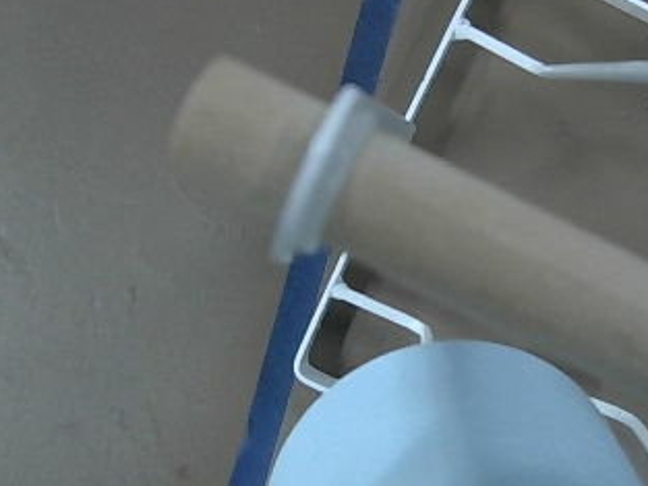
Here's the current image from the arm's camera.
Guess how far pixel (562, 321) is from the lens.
Around 3.7 inches.
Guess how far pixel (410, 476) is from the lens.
Around 5.8 inches.
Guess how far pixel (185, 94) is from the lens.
Around 10.8 inches.
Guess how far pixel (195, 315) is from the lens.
Around 11.0 inches.
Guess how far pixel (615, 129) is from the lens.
Around 10.2 inches.
